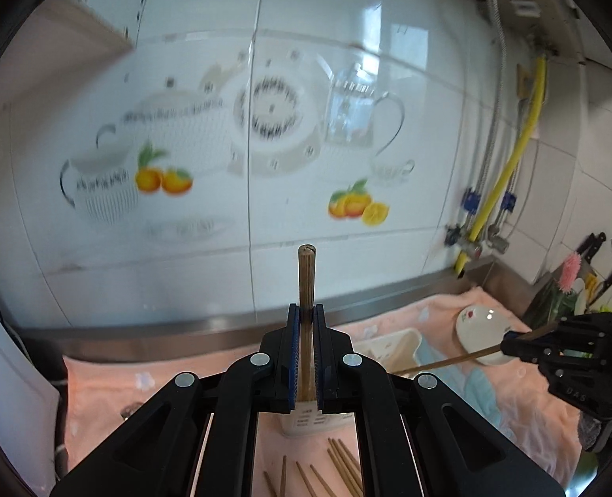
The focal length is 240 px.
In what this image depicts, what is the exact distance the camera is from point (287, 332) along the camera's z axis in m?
0.094

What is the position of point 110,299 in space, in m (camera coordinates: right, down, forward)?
(-0.273, 0.071, 0.253)

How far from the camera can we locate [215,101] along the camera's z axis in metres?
0.195

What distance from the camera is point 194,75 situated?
0.172 metres

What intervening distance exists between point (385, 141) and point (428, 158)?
3.45 inches

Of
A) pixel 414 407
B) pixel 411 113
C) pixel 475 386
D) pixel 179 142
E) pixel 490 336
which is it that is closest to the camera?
pixel 414 407

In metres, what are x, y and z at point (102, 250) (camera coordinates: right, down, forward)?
(-0.249, 0.002, 0.219)

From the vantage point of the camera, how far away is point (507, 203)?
385 millimetres

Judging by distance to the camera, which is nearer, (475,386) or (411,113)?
(411,113)

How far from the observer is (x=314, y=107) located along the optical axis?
0.232 metres

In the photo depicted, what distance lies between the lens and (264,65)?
0.625 ft

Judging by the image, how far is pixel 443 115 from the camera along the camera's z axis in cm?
28.4

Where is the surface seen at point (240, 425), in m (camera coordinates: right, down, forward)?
(-0.016, 0.042, 0.045)

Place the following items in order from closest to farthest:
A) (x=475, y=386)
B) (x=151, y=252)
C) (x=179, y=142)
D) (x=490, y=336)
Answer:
(x=179, y=142), (x=151, y=252), (x=475, y=386), (x=490, y=336)

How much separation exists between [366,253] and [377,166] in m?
0.136

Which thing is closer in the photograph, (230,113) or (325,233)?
(230,113)

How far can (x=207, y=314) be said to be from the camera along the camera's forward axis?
12.76 inches

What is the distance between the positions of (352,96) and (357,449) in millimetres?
469

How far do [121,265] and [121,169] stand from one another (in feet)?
0.399

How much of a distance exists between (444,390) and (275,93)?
0.264 metres

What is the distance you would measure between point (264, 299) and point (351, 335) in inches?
6.59

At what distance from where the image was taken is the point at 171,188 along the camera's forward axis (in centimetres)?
22.3

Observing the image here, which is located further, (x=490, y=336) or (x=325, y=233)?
(x=490, y=336)
